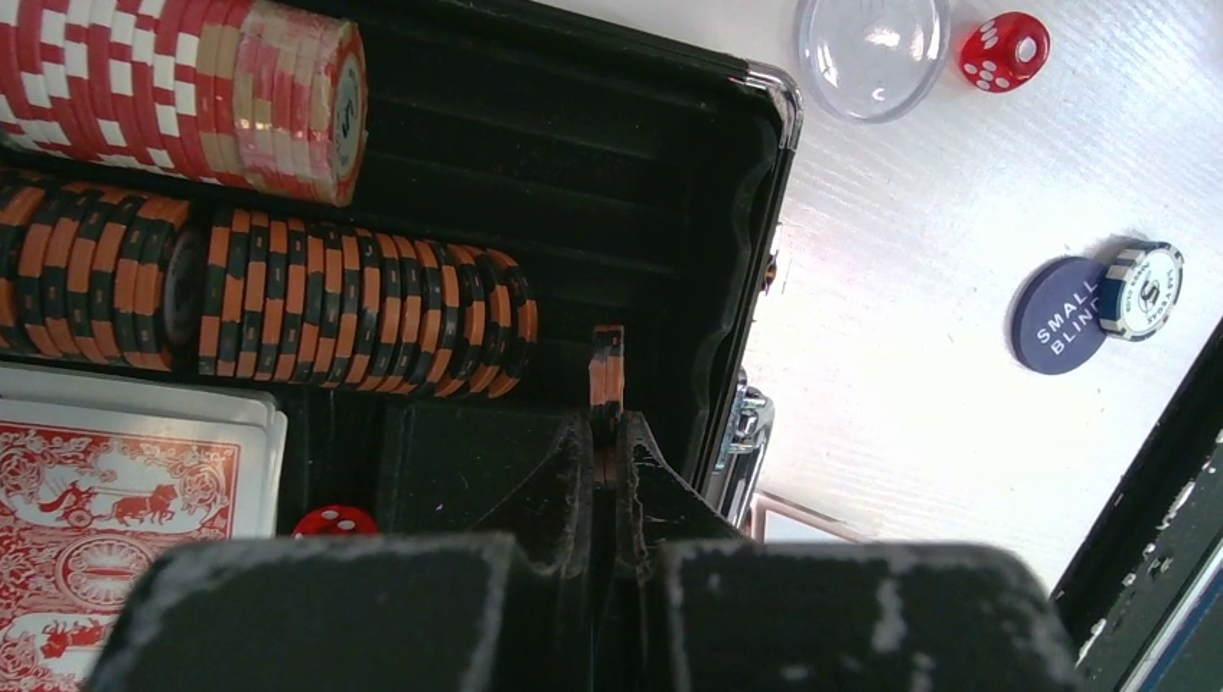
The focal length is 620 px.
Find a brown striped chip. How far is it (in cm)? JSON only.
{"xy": [469, 345], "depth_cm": 14.8}
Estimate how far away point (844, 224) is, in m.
0.21
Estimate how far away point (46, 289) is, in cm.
12.0
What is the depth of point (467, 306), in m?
0.15
